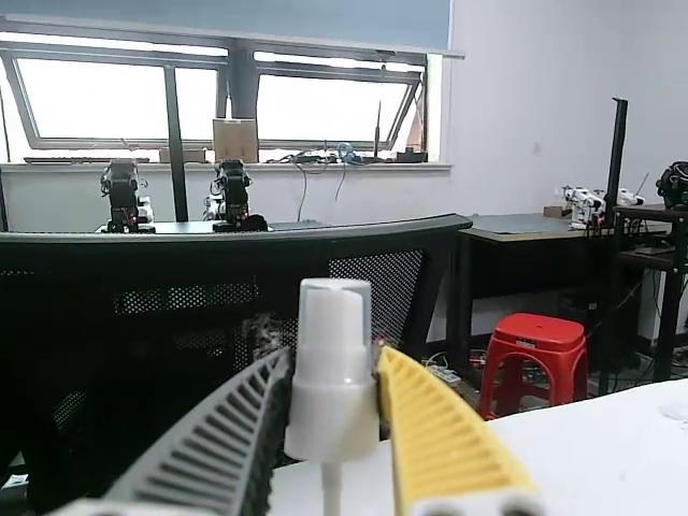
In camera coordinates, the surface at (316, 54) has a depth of 1.9 m.
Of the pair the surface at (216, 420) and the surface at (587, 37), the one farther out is the surface at (587, 37).
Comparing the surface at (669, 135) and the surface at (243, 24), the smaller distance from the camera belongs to the surface at (243, 24).
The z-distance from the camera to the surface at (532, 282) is 2.0 m.
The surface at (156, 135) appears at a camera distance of 1.8 m.
